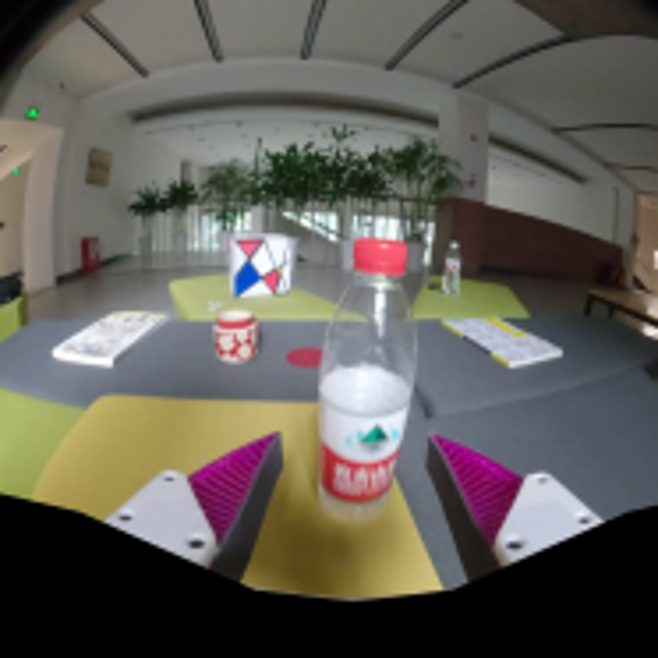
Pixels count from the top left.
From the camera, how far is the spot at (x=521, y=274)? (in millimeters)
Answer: 5029
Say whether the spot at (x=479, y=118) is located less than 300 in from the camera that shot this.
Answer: Yes
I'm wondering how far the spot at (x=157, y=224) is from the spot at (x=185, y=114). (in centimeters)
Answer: 270.0
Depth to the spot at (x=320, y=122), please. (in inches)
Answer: 221.2
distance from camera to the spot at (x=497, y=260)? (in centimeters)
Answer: 471.5
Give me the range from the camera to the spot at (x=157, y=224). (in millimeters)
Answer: 6228
